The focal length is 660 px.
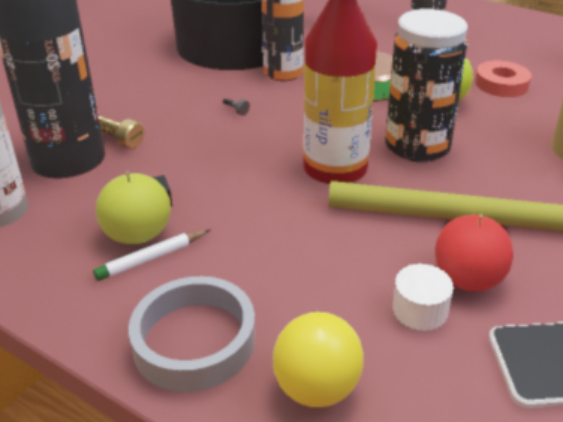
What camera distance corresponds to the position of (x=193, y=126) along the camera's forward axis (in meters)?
0.78

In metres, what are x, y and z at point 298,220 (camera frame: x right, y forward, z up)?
(0.017, 0.635, -0.009)

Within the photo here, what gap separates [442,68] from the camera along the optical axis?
2.083 feet

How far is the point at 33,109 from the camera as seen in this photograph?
0.65 metres

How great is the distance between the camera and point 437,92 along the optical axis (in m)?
0.65

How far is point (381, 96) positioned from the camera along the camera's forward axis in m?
0.81

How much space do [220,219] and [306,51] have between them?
0.18 m

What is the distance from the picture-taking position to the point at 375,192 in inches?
24.72

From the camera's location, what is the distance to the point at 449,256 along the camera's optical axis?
0.53 meters

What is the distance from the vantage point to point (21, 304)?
55.6 centimetres

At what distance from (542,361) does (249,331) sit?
0.716ft

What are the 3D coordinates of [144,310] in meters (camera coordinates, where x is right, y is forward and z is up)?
(-0.103, 0.515, -0.074)
